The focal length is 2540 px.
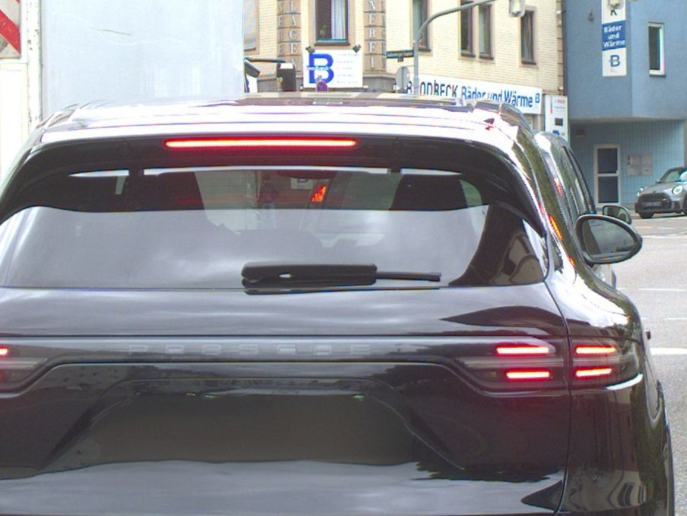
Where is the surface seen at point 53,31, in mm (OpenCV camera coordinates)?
(-1502, -1164, 13092)

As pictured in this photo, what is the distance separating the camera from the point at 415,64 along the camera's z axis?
69590 mm

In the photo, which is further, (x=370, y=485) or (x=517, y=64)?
(x=517, y=64)

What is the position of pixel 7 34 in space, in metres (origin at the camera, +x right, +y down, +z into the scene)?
(-1.74, -1.15, 13.11)

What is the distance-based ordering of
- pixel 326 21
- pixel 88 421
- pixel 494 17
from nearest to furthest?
pixel 88 421
pixel 326 21
pixel 494 17

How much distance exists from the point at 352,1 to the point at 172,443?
226ft

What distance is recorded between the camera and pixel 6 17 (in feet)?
43.1

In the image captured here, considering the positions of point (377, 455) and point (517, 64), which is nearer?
point (377, 455)

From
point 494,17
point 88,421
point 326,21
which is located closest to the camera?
point 88,421

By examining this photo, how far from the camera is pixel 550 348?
5716 millimetres

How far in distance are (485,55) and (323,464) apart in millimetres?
67923

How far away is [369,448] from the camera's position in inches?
217

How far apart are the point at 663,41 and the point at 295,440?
7347 centimetres

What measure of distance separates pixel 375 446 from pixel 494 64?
224 feet

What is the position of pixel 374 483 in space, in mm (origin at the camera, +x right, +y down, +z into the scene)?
(69, 491, 5581)

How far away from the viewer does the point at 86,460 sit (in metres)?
5.59

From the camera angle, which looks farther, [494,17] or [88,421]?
[494,17]

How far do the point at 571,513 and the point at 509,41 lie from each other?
6966 cm

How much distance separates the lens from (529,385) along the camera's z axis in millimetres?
5638

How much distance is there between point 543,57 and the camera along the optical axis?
76.1 m

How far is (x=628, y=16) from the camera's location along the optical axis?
256 feet

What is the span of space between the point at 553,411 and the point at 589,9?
242ft

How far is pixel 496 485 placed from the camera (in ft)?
18.7
